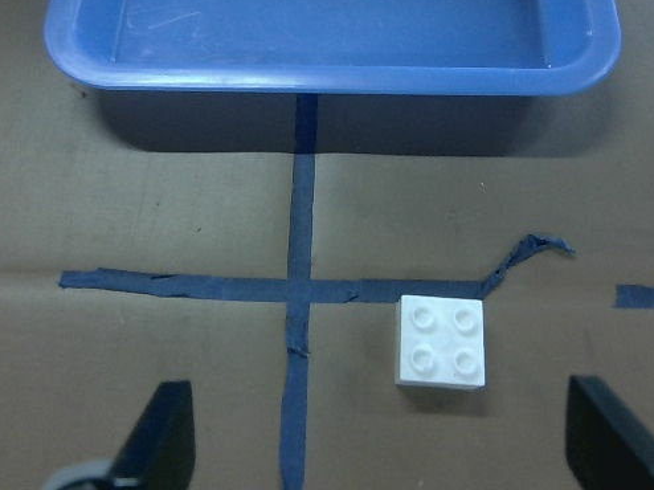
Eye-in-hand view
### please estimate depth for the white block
Around 9.3 inches.

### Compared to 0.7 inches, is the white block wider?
Yes.

